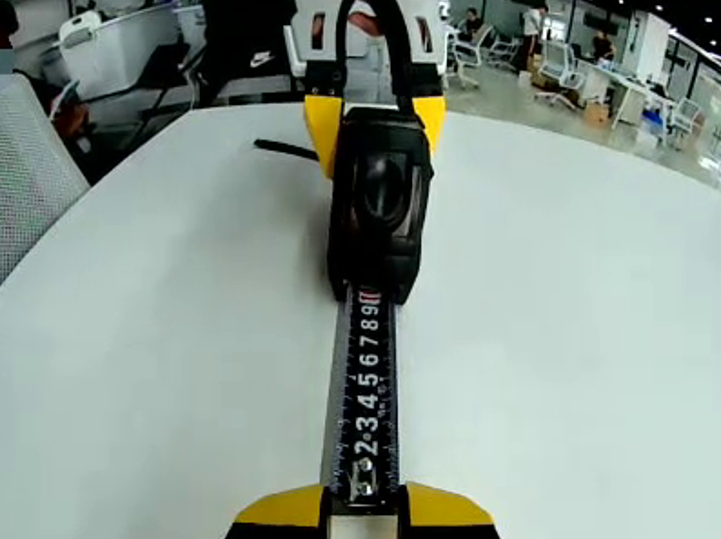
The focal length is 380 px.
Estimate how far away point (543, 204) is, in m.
0.321
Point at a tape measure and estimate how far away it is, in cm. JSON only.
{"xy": [365, 460], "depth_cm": 12.5}
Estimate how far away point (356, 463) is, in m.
0.124
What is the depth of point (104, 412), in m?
0.147
